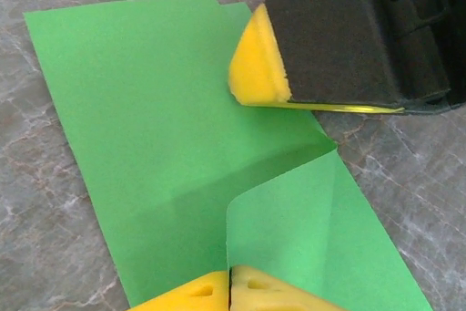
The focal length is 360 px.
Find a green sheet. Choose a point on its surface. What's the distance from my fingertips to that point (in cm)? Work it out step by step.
Where the fingertips would meet: at (236, 286), depth ≈ 9.4 cm
Green sheet: at (168, 152), depth ≈ 13.5 cm
Forward = object depth - fingertip depth = 13.5 - 9.4 = 4.1 cm
Right of the fingertips ≈ -2.5 cm
Down from the fingertips ≈ -3.5 cm
Distance = √(forward² + right² + down²) = √(4.1² + (-2.5)² + (-3.5)²) = 5.9 cm
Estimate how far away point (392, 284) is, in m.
0.131
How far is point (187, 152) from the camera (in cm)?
13.6
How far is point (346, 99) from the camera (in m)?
0.110
